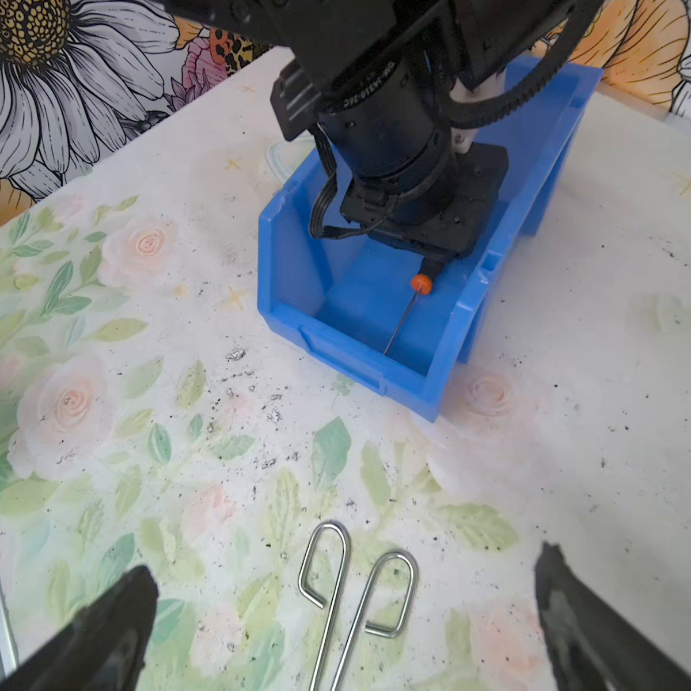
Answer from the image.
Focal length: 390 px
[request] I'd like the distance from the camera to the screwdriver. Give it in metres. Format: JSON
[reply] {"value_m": 0.337}
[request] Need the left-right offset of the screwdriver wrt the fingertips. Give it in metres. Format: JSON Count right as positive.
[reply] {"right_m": 0.068}
